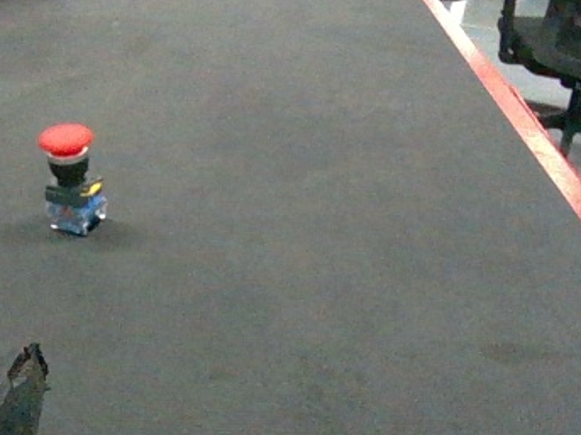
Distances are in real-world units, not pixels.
Operator: Checking: how far is the point at (144, 209) from the point at (11, 31)?
Robot: Roughly 22.4 inches in a straight line.
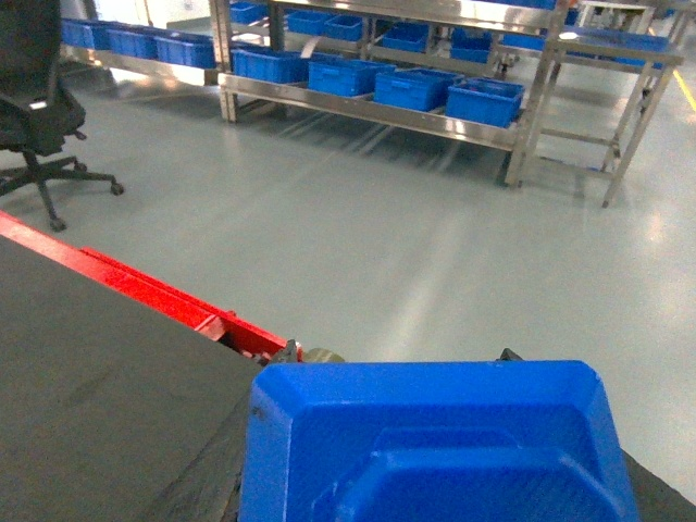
Operator: Checking: how far is the point at (160, 327) from the black office chair @ (38, 98)?
Robot: Roughly 73.8 inches in a straight line.
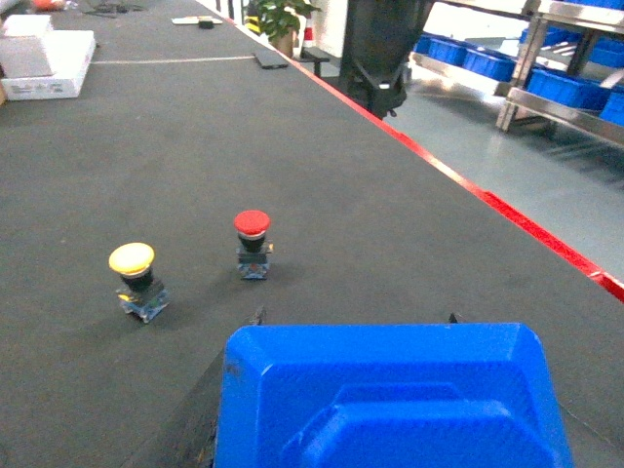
Operator: Checking: how far is the blue block @ (391, 401) from the point at (478, 371)?
Robot: Roughly 0.6 inches in a straight line.
